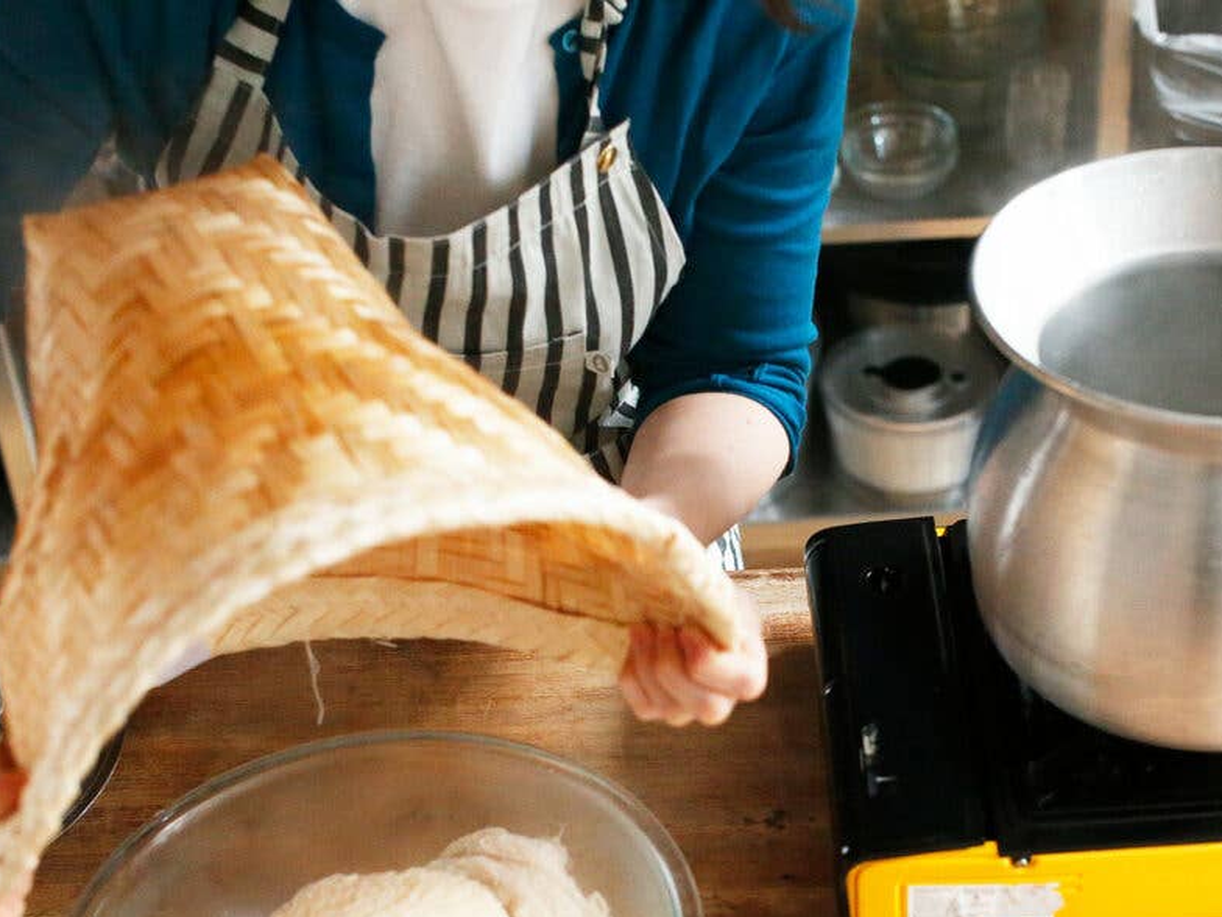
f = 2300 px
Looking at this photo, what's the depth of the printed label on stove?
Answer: 1.113 meters
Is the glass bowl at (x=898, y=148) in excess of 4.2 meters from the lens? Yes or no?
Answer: no
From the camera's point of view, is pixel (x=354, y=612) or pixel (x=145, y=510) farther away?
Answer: pixel (x=354, y=612)
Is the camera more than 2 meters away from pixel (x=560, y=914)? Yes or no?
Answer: no
